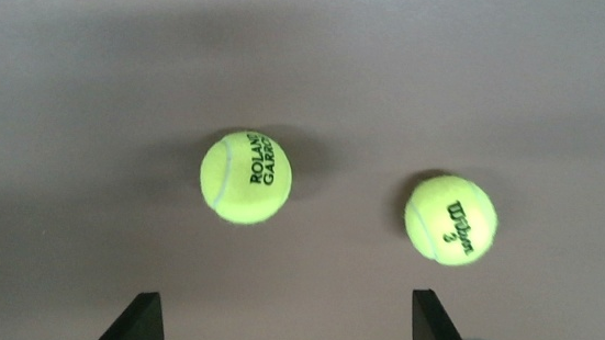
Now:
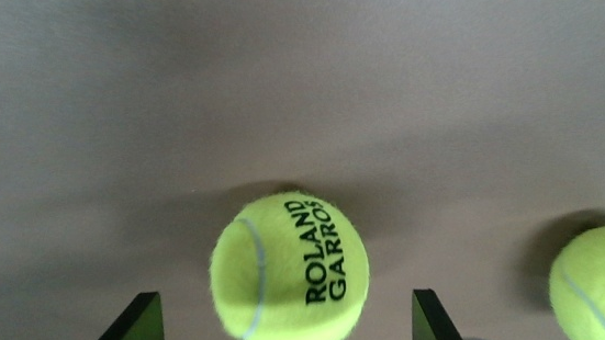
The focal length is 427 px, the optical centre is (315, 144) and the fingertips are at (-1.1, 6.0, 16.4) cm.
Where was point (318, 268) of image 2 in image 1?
[259, 165]
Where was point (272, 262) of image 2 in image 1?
[235, 159]
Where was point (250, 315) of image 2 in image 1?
[220, 186]
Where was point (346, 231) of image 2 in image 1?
[278, 152]
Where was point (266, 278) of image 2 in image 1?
[230, 167]
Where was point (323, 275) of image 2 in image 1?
[261, 169]
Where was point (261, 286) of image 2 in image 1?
[227, 172]
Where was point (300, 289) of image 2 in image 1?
[247, 174]
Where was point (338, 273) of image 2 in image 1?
[270, 170]
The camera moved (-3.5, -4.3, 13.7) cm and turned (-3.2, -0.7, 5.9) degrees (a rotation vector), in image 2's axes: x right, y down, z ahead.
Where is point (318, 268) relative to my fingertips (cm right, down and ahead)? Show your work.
Match in image 1: (259, 165)
Lens distortion: small
With the camera's turn undone = (259, 165) rotated by (3.2, 0.7, -5.9) degrees = (266, 147)
Parallax in y = 147 - 268 = -121 px
Pixels from centre = 147 - 144 = 3 px
Depth = (focal length · move down - pixels from centre · move ahead) / parallax = (427 · (-4.3) - 3 · 13.7) / (-121) = (-1836.1 - 41.1) / (-121) = -1877.2 / (-121) = 15.5 cm
Right of the camera = (x - centre x) · depth / focal length = (318 - 315) · 15.5 / 427 = 0.1 cm
Down from the camera = (y - centre y) · depth / focal length = (268 - 144) · 15.5 / 427 = 4.5 cm
From the fingertips = (right, down, depth) - fingertips = (0.1, 4.5, 15.5) - (-1.1, 6.0, 16.4) = (1.2, -1.5, -0.9) cm
Would closing now pinch that exact spot? maybe
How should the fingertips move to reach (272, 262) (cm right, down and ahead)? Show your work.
Match in image 1: (235, 159)
Lens distortion: small
With the camera's turn undone = (235, 159) rotated by (3.2, 0.7, -5.9) degrees = (241, 143)
Parallax in y = 143 - 262 = -119 px
Pixels from centre = 143 - 144 = -1 px
Depth = (focal length · move down - pixels from centre · move ahead) / parallax = (427 · (-4.3) - (-1) · 13.7) / (-119) = (-1836.1 - (-13.7)) / (-119) = -1822.4 / (-119) = 15.3 cm
Right of the camera = (x - centre x) · depth / focal length = (272 - 315) · 15.3 / 427 = -1.5 cm
Down from the camera = (y - centre y) · depth / focal length = (262 - 144) · 15.3 / 427 = 4.2 cm
From the fingertips = (right, down, depth) - fingertips = (-1.5, 4.2, 15.3) - (-1.1, 6.0, 16.4) = (-0.4, -1.8, -1.1) cm
Would closing now pinch that exact spot? maybe
